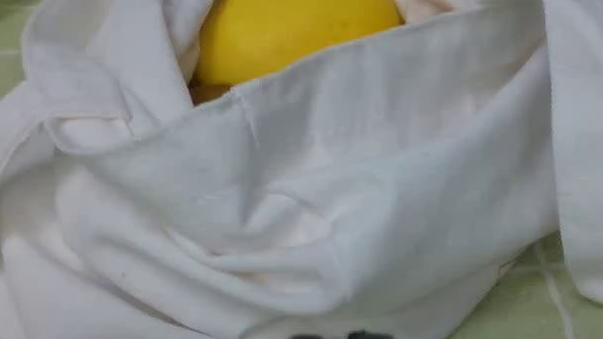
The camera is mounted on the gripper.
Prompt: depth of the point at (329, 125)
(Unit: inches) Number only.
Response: 9.6

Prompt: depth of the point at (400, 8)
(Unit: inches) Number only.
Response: 13.4

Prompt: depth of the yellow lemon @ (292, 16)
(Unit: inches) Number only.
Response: 12.9

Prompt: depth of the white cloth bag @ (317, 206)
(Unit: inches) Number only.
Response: 9.4

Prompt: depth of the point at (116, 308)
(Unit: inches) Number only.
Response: 10.7

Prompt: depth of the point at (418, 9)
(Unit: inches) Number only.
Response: 13.0

